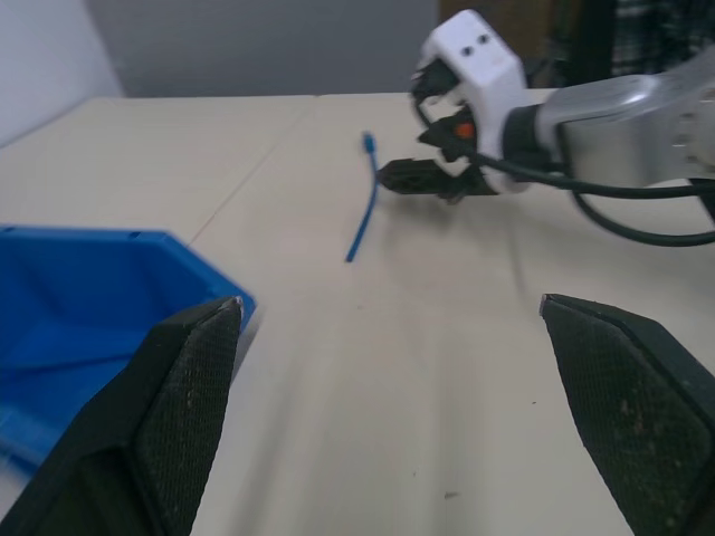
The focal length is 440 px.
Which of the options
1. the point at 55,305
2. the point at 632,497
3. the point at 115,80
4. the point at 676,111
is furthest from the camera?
the point at 115,80

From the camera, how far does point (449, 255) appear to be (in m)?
0.341

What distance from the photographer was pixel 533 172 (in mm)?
255

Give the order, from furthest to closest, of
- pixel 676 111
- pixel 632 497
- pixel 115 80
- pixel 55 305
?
pixel 115 80
pixel 55 305
pixel 676 111
pixel 632 497

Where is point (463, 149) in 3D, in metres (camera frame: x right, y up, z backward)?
(0.067, 0.077, -0.279)

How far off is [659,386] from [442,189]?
0.932 feet

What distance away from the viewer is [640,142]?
22.9cm

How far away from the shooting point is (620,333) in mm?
74

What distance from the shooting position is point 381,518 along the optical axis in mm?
205

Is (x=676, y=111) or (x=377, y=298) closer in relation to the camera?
(x=676, y=111)

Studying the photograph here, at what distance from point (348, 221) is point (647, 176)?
8.85 inches

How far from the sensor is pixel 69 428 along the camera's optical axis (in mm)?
58

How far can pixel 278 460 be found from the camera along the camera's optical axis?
23.1cm

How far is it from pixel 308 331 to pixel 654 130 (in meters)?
0.229

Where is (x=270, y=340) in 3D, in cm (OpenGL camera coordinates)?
(-5.7, -4.7, -29.2)

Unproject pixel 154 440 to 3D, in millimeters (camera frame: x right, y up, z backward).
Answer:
(-28, -24, -60)

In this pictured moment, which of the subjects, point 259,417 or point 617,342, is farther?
point 259,417

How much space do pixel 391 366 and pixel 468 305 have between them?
0.237 feet

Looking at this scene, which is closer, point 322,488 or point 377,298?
point 322,488

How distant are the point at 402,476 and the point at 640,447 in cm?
17.0

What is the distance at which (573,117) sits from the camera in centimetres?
24.4

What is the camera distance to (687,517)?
6.0cm

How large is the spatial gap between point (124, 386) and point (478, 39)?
0.280 metres
